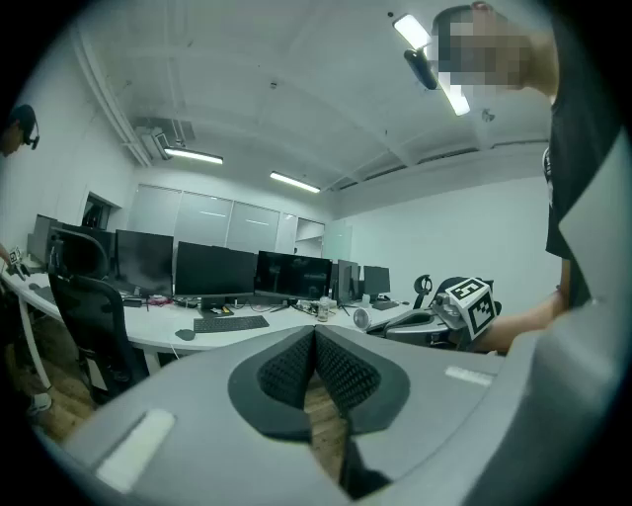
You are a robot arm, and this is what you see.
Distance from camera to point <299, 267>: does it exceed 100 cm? Yes
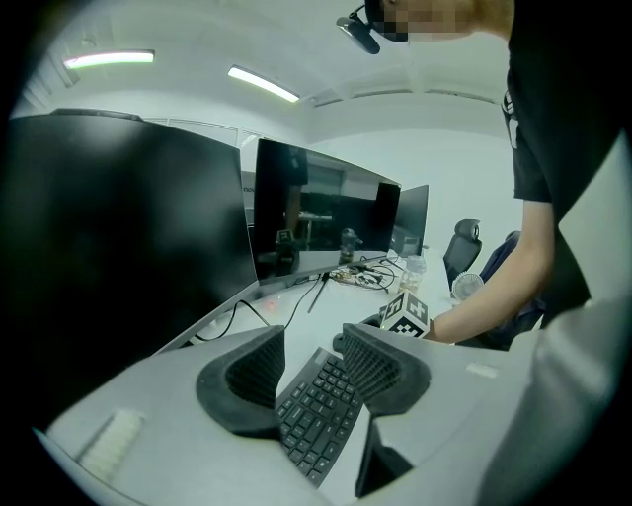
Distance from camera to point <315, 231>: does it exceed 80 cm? No
